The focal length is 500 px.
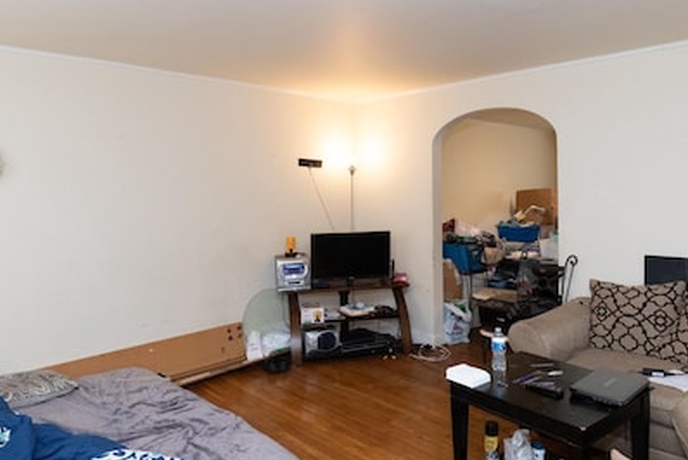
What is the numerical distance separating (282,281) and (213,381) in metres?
0.95

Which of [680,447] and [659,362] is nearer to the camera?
[680,447]

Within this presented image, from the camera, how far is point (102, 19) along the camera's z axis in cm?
275

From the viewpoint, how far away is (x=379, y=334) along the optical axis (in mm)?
4759

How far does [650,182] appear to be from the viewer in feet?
10.5

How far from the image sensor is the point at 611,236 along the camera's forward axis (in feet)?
11.2

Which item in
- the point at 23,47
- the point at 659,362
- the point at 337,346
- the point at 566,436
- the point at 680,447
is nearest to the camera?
the point at 566,436

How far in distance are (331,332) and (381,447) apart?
5.26ft

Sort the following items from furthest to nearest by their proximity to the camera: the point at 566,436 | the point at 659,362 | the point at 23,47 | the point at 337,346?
1. the point at 337,346
2. the point at 23,47
3. the point at 659,362
4. the point at 566,436

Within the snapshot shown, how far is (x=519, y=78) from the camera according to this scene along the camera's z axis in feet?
12.4

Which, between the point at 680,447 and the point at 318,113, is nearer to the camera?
the point at 680,447

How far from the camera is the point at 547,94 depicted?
3642 mm

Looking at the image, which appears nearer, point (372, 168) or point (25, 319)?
point (25, 319)

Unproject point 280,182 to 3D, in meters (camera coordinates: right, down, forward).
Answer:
(-0.56, -0.45, 4.64)

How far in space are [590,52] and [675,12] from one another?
2.58 feet

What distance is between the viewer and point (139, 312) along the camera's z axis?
3.94 m

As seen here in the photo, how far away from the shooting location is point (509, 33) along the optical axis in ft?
9.28

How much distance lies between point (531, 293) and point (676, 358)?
126 centimetres

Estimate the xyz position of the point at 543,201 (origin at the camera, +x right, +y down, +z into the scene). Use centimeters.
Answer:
(254, -37, 612)

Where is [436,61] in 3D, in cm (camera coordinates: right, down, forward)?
(67, -121, 345)

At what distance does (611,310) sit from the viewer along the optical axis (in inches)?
122

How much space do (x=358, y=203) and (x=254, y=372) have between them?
6.21 feet

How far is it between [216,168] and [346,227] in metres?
1.53
